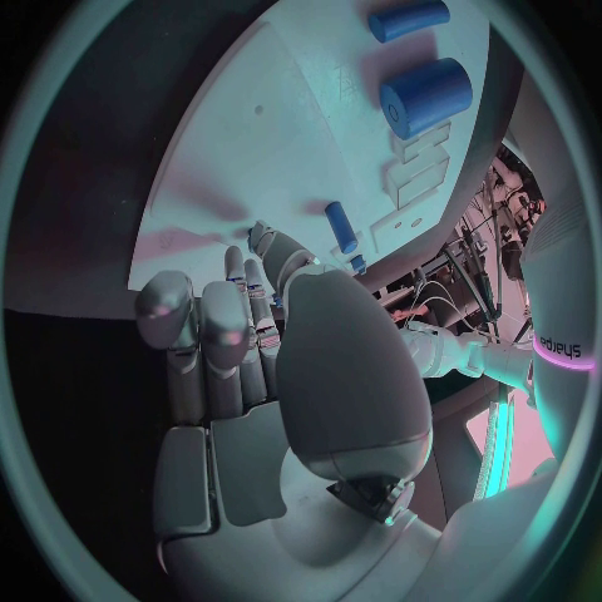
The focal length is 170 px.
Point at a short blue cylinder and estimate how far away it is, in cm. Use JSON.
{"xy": [345, 237], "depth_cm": 13.6}
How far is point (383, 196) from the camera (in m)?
0.171
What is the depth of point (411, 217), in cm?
21.9
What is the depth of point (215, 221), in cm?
12.3
